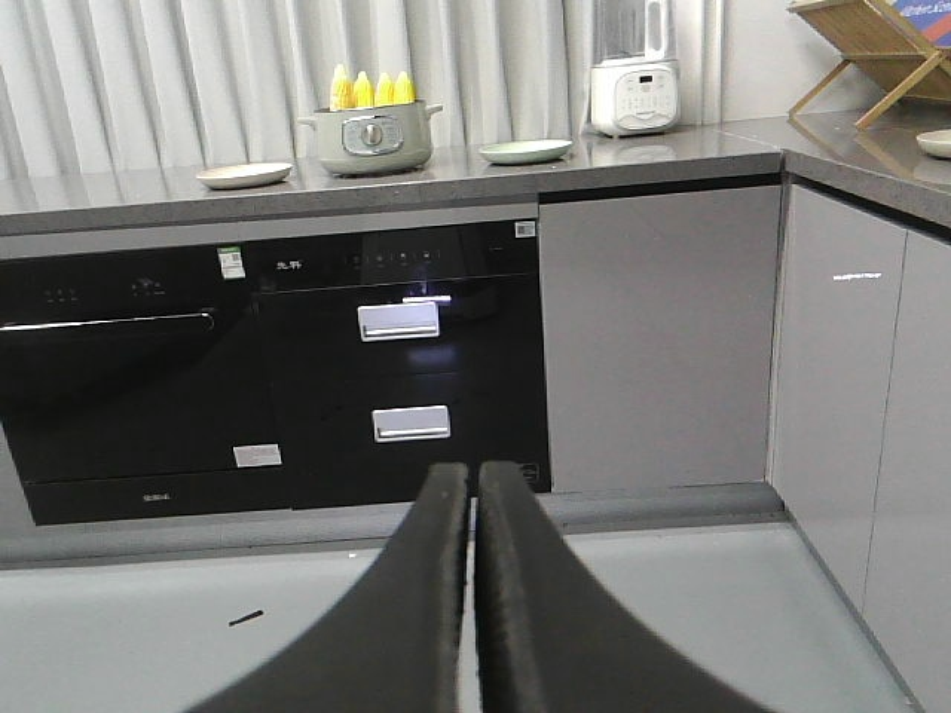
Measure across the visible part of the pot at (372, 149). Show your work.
Physical size ≈ 12.3 cm
Edges: (369, 109), (375, 172)
Apparent size = √((375 - 369)² + (172 - 109)²) = 63 px
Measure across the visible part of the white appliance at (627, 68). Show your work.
Physical size ≈ 20.2 cm
Edges: (592, 68), (678, 68)
Apparent size = 678 - 592 = 86 px
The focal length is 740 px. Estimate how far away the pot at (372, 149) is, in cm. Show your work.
Depth = focal length · physical size / apparent size = 740 · 12.3 / 63 = 144.5 cm
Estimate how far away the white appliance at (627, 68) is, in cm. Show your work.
Depth = focal length · physical size / apparent size = 740 · 20.2 / 86 = 173.8 cm
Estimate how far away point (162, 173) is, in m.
1.92
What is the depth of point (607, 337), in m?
1.52
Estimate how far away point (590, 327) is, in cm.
151.0
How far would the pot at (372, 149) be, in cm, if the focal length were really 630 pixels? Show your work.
Depth = focal length · physical size / apparent size = 630 · 12.3 / 63 = 123.0 cm
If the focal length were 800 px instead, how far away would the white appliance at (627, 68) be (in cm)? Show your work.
Depth = focal length · physical size / apparent size = 800 · 20.2 / 86 = 187.9 cm
